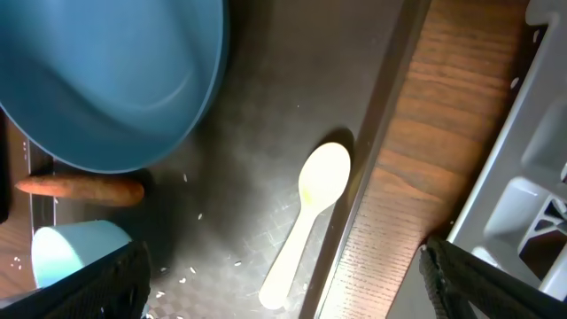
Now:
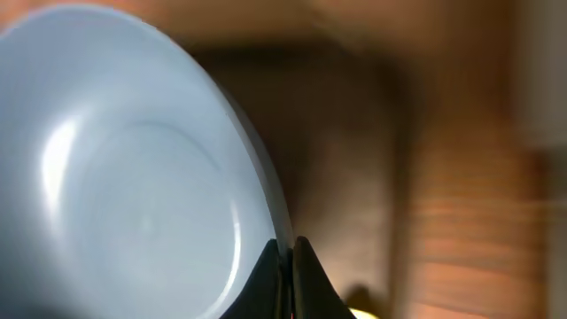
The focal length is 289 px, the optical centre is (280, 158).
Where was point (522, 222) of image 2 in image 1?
[487, 96]
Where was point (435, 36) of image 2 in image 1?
out of view
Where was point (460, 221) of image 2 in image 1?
[438, 88]
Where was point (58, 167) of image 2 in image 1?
out of view
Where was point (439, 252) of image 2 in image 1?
[413, 112]
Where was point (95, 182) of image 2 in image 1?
out of view
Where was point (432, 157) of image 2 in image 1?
[434, 26]
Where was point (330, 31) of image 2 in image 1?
out of view
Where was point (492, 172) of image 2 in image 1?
[480, 48]
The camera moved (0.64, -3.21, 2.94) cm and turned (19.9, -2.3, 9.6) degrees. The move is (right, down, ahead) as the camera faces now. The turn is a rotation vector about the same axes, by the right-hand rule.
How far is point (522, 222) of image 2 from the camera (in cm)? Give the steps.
Same point in image 1: (487, 96)
Lens distortion: small
Without the rotation = (487, 96) rotated by (-19.9, 2.3, -9.6) degrees = (493, 162)
Shift in y = 162 - 222 = -60 px
Pixels from centre = 162 - 158 = 4 px
Depth = (focal length × move down - pixels from centre × move ahead) / shift = (289 × (-3.21) - 4 × 2.94) / (-60) = (-927.69 - 11.76) / (-60) = -939.45 / (-60) = 15.7 cm
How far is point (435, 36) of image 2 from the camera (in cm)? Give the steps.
Same point in image 1: out of view, so can't triangulate
Depth by eye ≈ 16.5 cm
